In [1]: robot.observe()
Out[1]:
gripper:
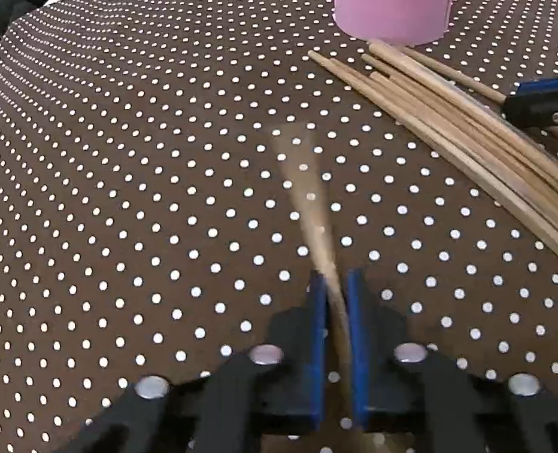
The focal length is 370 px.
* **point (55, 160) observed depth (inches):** 7.5
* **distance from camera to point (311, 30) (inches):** 8.8
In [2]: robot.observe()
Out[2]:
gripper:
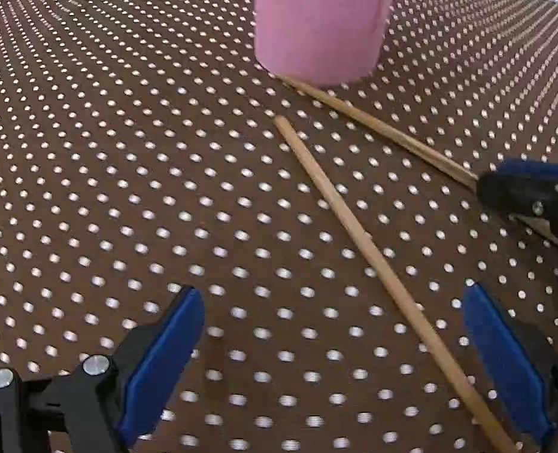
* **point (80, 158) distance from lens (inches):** 6.7
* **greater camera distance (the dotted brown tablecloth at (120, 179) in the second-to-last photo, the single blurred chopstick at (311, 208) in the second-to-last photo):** dotted brown tablecloth
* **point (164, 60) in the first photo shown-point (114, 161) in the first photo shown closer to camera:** point (114, 161) in the first photo shown
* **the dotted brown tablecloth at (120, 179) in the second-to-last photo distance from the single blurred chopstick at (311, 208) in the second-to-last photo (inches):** 3.9
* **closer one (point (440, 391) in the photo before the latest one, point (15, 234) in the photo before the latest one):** point (440, 391) in the photo before the latest one
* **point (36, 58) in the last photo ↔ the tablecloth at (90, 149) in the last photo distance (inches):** 5.3
